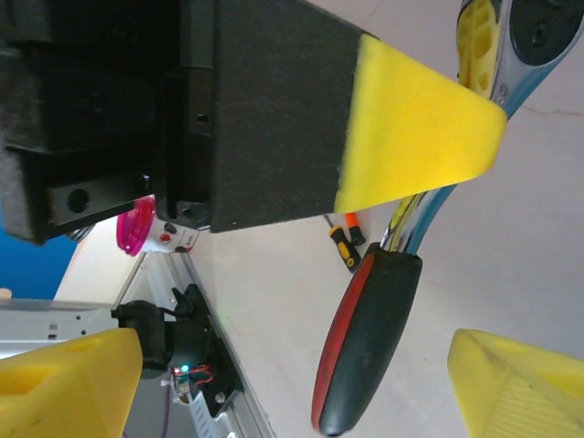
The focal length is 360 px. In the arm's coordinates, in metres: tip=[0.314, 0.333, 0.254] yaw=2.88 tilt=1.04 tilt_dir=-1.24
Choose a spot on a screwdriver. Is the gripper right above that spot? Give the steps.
Screwdriver: at (348, 251)
Where the gripper would land: (522, 345)
Gap right in the image ≈ -0.141 m
Gap up in the image ≈ 0.091 m
Image right, in the arm's axes = (cos(yaw), sin(yaw)) = (cos(2.88), sin(2.88)) = (-0.966, 0.259)
Image up, in the arm's axes = (-sin(yaw), cos(yaw)) = (-0.259, -0.966)
Move = gap right * image right + gap up * image up = -0.141 * (-0.966, 0.259) + 0.091 * (-0.259, -0.966) = (0.113, -0.124) m
New position = tip + move = (0.314, 0.333) + (0.113, -0.124) = (0.427, 0.209) m
Length of the move = sqrt(0.113^2 + (-0.124)^2) = 0.168 m
Lined up (within 0.02 m)? 0.168 >= 0.02, so no
